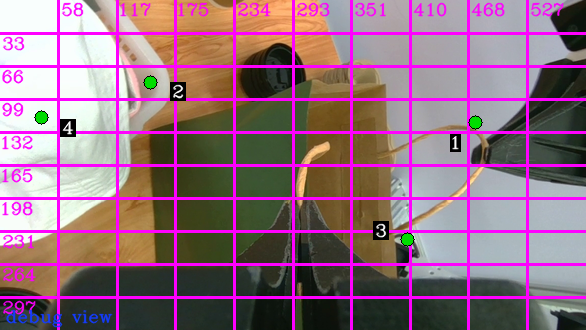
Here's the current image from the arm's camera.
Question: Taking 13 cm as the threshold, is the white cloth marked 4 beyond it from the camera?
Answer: Yes.

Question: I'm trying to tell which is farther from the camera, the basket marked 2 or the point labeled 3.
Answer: point labeled 3

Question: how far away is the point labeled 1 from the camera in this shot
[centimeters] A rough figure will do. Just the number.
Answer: 65

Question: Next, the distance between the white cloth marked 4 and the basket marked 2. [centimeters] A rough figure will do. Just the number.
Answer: 16

